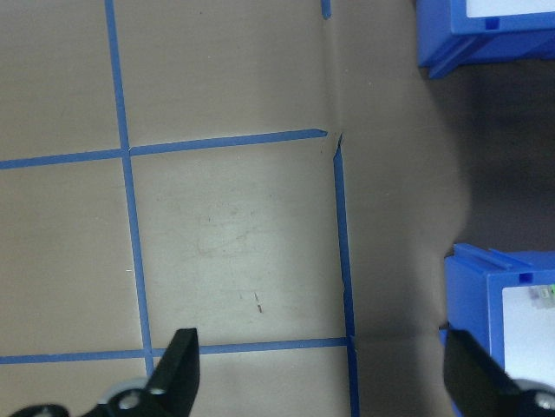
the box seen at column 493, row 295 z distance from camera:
12 inches
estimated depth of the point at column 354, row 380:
18 inches
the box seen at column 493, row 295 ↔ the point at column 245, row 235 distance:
10 inches
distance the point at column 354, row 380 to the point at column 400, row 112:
12 inches
